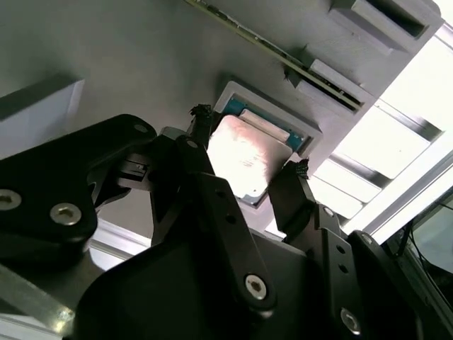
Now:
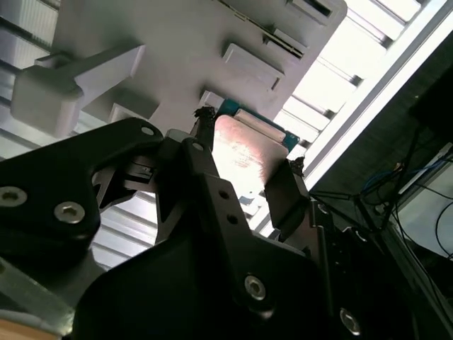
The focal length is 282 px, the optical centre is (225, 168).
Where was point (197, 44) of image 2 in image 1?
[172, 80]
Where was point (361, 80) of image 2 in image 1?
[437, 132]
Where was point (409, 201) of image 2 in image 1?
[426, 219]
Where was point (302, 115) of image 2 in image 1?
[341, 182]
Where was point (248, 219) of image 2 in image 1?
hidden
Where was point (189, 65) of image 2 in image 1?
[161, 113]
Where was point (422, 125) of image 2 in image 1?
hidden
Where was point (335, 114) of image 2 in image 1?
[391, 181]
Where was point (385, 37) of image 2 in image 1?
out of view
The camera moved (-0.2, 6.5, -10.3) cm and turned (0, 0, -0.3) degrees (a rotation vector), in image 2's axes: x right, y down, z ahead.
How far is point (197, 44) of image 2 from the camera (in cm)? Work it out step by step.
In image 1: (172, 80)
Lens distortion: small
With the camera's turn undone = (172, 80) rotated by (0, 0, 0.3) degrees = (172, 80)
Parallax in y = 80 - 44 = 36 px
Pixels from centre = 80 - 168 = -88 px
Depth = (focal length * move down - pixels from centre * move ahead) / parallax = (282 * 6.5 - (-88) * (-10.3)) / 36 = (1833 - 906.4) / 36 = 926.6 / 36 = 25.7 cm
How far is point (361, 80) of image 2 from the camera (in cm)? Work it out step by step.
In image 1: (437, 132)
Lens distortion: small
With the camera's turn undone = (437, 132) rotated by (0, 0, 0.3) degrees = (437, 133)
Parallax in x = 437 - 361 = 76 px
Pixels from centre = 437 - 225 = 212 px
Depth = (focal length * move right - pixels from centre * move ahead) / parallax = (282 * (-0.2) - 212 * (-10.3)) / 76 = (-56.4 - (-2183.6)) / 76 = 2127.2 / 76 = 28.0 cm
